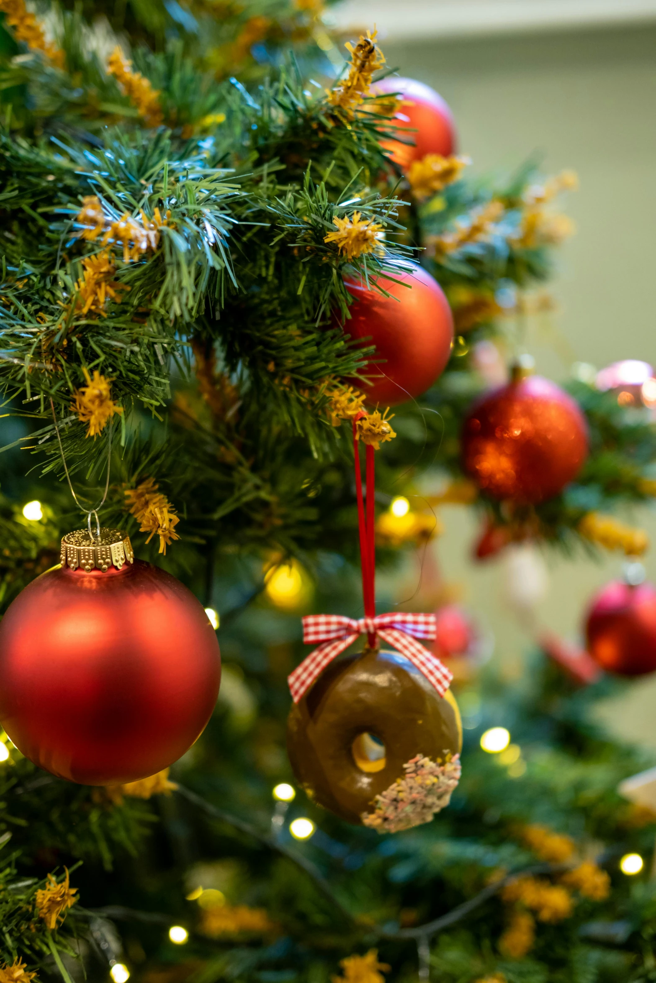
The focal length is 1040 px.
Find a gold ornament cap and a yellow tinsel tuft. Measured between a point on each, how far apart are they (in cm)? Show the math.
Gold ornament cap: at (96, 549), depth ≈ 34.4 cm
Yellow tinsel tuft: at (121, 229), depth ≈ 30.7 cm
Difference in the image plane ≈ 9.8 cm
Depth difference = 34.4 − 30.7 = 3.7 cm
Distance = √(difference in the image plane² + depth difference²) = √(9.8² + 3.7²) = 10.5 cm
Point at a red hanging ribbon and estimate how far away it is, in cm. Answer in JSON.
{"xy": [370, 622], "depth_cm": 39.5}
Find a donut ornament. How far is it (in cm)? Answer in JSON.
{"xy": [373, 704], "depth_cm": 37.6}
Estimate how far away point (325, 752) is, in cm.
38.2
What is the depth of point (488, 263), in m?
0.515
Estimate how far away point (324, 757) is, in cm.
38.2
